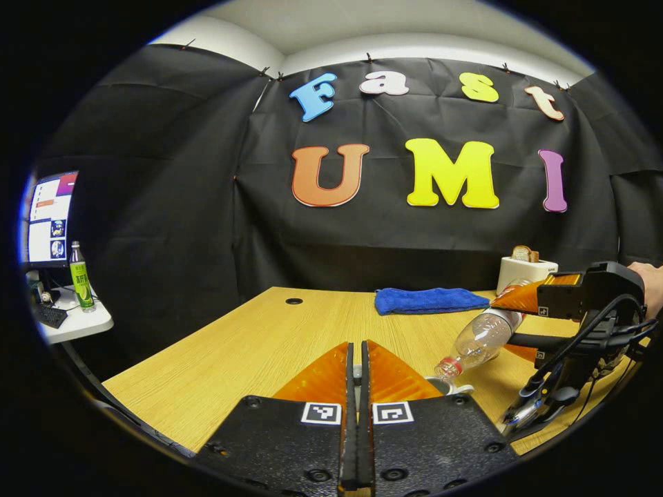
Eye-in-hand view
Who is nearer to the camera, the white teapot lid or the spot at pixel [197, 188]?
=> not visible
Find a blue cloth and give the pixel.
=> [427, 300]
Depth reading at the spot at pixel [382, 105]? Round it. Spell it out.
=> twenty-nine inches
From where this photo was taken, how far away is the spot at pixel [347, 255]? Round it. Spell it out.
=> thirty inches
